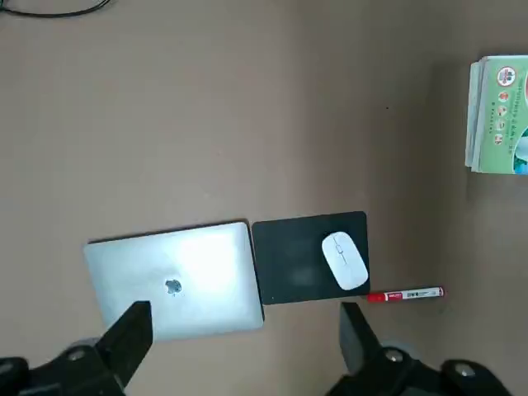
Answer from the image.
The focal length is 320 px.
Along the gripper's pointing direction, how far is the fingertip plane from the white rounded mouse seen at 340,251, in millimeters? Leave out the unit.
405
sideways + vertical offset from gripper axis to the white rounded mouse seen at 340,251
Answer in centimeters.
right 13.4, down 8.7
